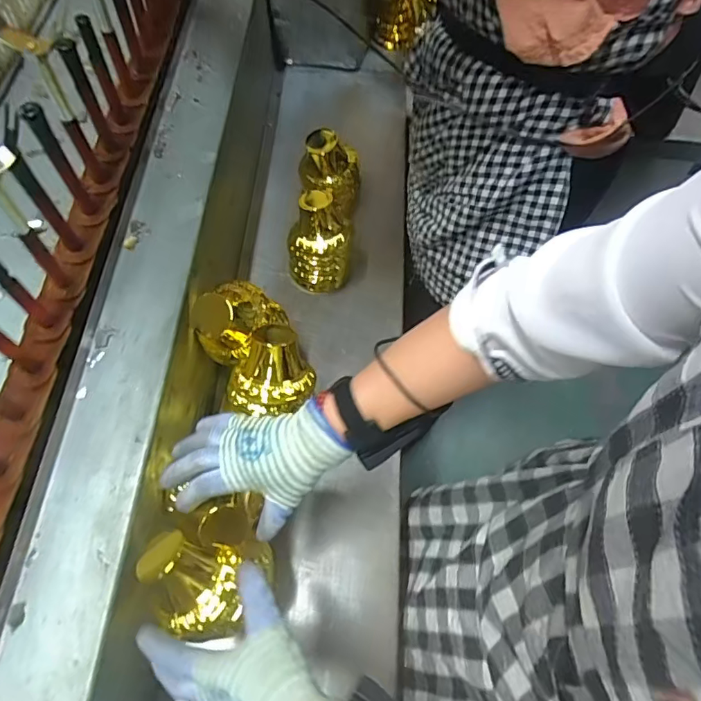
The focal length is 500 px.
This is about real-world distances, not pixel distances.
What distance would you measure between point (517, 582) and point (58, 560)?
420 mm

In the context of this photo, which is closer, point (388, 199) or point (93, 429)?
point (93, 429)

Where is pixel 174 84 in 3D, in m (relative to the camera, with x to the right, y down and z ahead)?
(-0.257, -0.389, 0.736)

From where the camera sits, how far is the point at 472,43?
53.5 centimetres

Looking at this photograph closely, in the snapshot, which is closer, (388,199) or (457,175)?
(457,175)

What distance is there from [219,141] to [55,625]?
0.592 metres

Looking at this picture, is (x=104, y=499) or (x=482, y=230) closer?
(x=104, y=499)

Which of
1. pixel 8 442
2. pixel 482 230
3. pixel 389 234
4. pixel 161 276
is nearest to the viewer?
pixel 8 442

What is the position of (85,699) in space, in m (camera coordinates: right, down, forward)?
(-0.220, 0.289, 0.417)

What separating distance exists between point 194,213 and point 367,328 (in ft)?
0.989

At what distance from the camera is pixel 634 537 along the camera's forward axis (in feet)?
0.838

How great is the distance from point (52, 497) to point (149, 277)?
25.7 centimetres

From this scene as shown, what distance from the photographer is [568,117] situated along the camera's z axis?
1.724ft

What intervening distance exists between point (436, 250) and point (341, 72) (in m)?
0.503

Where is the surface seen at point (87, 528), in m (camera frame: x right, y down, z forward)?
(-0.248, 0.168, 0.474)

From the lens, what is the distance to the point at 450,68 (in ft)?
1.837

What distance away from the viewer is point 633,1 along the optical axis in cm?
43.6

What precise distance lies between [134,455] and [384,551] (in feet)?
1.111

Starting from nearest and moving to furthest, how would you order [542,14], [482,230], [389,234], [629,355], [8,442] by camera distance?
[629,355]
[542,14]
[8,442]
[482,230]
[389,234]

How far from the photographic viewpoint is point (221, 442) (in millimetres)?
488

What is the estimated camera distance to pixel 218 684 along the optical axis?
37.8 cm

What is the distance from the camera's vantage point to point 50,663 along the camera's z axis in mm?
431

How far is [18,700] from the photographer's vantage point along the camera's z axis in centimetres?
41.8
